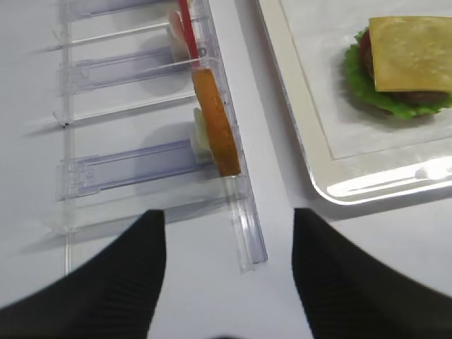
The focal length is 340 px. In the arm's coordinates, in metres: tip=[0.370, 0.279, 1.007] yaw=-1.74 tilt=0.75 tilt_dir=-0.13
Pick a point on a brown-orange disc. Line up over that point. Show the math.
Brown-orange disc: pixel (217, 130)
Going straight down, the gripper lands at: (235, 268)
Error right in the image ≈ -0.011 m
Error up in the image ≈ 0.093 m
Image right, in the arm's axes = (cos(yaw), sin(yaw)) = (cos(-1.74), sin(-1.74)) = (-0.168, -0.986)
Image up, in the arm's axes = (-sin(yaw), cos(yaw)) = (0.986, -0.168)
Move = error right · image right + error up · image up = -0.011 · (-0.168, -0.986) + 0.093 · (0.986, -0.168) = (0.094, -0.005) m
Goal = tip + move = (0.370, 0.279) + (0.094, -0.005) = (0.464, 0.274) m
Distance to move = √(0.094² + (-0.005)²) = 0.094 m
Lined up before moving (within 0.02 m)? 0.094 ≥ 0.02, so no
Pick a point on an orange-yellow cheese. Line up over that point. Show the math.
Orange-yellow cheese: pixel (413, 42)
Going straight down, the gripper lands at: (235, 268)
Error right in the image ≈ 0.173 m
Error up in the image ≈ 0.200 m
Image right, in the arm's axes = (cos(yaw), sin(yaw)) = (cos(-1.74), sin(-1.74)) = (-0.168, -0.986)
Image up, in the arm's axes = (-sin(yaw), cos(yaw)) = (0.986, -0.168)
Move = error right · image right + error up · image up = 0.173 · (-0.168, -0.986) + 0.200 · (0.986, -0.168) = (0.168, -0.204) m
Goal = tip + move = (0.370, 0.279) + (0.168, -0.204) = (0.538, 0.075) m
Distance to move = √(0.168² + (-0.204)²) = 0.264 m
Lined up before moving (within 0.02 m)? 0.264 ≥ 0.02, so no
